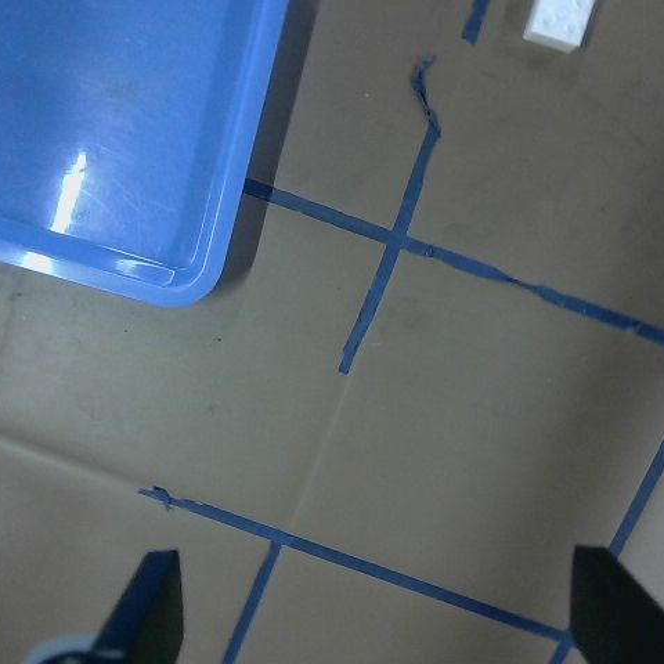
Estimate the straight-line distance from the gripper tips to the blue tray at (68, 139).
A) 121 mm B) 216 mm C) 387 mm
C
